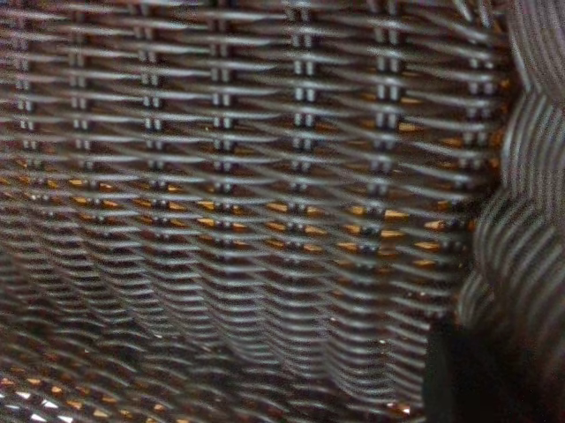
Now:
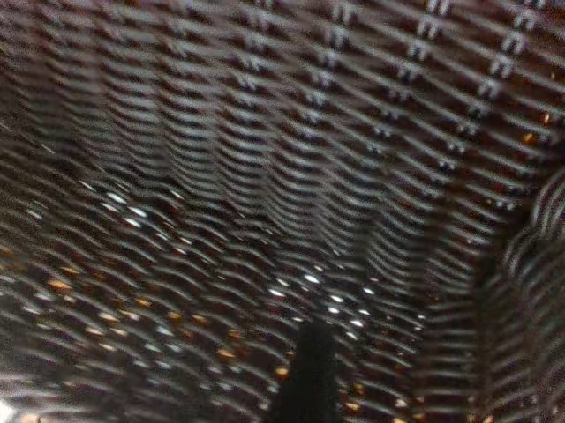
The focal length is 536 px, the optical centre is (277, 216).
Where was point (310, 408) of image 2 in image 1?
on the gripper
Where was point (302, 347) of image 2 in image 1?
on the gripper
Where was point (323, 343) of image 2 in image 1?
on the gripper
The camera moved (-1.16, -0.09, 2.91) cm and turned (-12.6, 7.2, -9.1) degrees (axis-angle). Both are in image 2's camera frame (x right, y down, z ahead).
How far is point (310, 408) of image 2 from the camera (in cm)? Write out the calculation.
In image 1: it moves with the camera, so can't triangulate
Depth ≈ 8.7 cm
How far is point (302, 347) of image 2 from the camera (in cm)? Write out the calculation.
In image 1: it moves with the camera, so can't triangulate
Depth ≈ 10.7 cm
